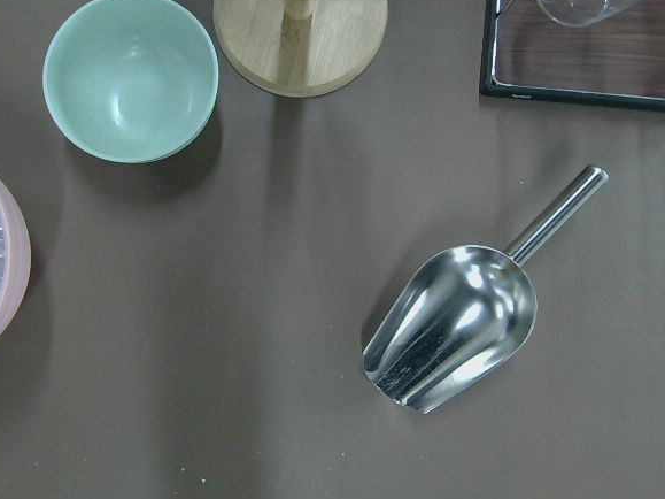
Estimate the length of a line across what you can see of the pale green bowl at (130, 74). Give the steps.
Real size ≈ 13.3 cm
Edges: (43, 77), (217, 77)
Size in pixels = 217 − 43 = 174 px
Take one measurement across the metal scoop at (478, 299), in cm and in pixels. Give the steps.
Real size ≈ 23.9 cm
Edges: (385, 393), (605, 173)
Size in pixels = √((605 − 385)² + (393 − 173)²) = 311 px
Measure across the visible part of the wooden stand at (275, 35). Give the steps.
Real size ≈ 14.2 cm
Edges: (217, 35), (383, 35)
Size in pixels = 383 − 217 = 166 px
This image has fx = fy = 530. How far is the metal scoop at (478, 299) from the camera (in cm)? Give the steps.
Distance = focal length × real size ÷ size in pixels = 530 × 23.9 ÷ 311 = 40.7 cm
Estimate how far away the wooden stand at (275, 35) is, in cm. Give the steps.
Distance = focal length × real size ÷ size in pixels = 530 × 14.2 ÷ 166 = 45.3 cm
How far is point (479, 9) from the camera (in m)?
0.464
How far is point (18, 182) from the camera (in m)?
0.458
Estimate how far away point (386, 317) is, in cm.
42.0
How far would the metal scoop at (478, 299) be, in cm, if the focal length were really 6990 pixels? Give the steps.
Distance = focal length × real size ÷ size in pixels = 6990 × 23.9 ÷ 311 = 537.2 cm
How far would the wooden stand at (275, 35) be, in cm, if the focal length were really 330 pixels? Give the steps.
Distance = focal length × real size ÷ size in pixels = 330 × 14.2 ÷ 166 = 28.2 cm
